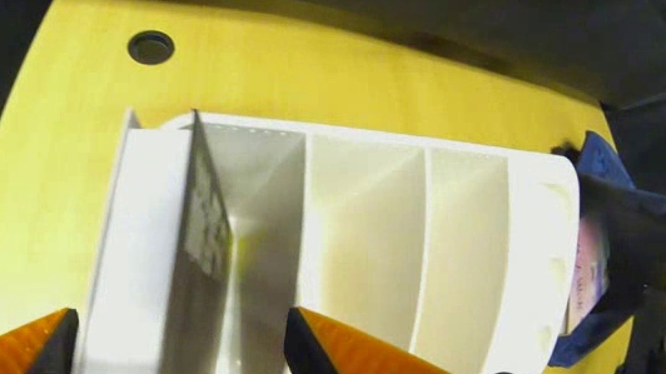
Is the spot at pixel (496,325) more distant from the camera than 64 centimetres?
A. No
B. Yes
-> A
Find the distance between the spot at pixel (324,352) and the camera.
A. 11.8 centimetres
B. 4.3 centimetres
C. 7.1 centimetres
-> A
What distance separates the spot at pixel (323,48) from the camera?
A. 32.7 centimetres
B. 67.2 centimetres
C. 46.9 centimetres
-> C
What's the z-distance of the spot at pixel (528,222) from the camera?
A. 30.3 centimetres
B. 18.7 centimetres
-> A
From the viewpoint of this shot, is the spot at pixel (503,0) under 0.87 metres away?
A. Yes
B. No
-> A
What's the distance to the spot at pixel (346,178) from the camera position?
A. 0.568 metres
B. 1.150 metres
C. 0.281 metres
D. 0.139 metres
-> C
